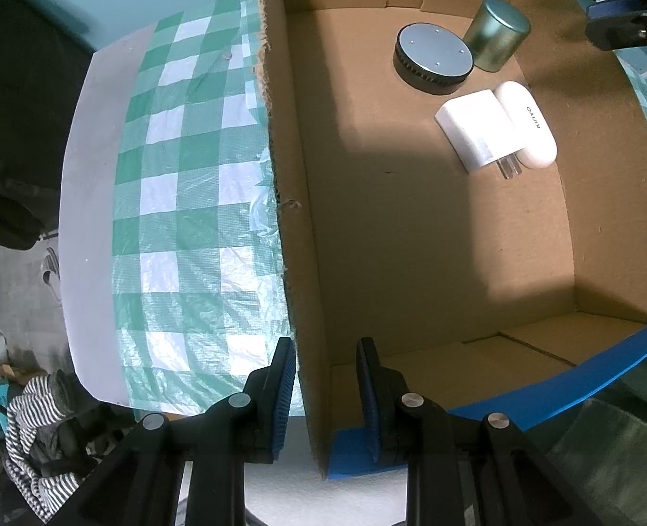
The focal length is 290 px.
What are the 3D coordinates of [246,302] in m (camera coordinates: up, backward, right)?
(-0.026, -0.189, -0.052)

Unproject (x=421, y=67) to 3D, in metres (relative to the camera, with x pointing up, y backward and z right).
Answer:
(0.136, -0.159, 0.068)

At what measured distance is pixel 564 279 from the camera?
7.20 inches

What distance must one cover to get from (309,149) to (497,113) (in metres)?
0.140

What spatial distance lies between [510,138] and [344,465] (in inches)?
8.37

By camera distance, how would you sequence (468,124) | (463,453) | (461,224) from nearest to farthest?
(463,453)
(468,124)
(461,224)

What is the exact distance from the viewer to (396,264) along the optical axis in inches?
7.31

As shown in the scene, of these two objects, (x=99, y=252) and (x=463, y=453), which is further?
(x=99, y=252)

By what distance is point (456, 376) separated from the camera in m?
0.128

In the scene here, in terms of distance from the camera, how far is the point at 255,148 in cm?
19.0

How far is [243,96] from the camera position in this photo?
0.626 ft

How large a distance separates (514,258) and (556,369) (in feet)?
0.342

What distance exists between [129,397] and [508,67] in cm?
46.1

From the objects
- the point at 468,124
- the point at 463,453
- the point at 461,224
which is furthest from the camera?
the point at 461,224

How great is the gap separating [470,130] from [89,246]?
31.3 cm

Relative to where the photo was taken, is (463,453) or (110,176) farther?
(110,176)

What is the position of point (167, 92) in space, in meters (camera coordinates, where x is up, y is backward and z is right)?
(0.150, -0.193, -0.135)

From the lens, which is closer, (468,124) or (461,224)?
(468,124)

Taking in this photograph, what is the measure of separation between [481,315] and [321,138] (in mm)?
169

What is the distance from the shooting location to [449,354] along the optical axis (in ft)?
0.538

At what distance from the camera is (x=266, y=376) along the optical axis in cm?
9.2

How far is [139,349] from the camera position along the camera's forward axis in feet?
0.622

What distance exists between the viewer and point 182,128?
191 millimetres
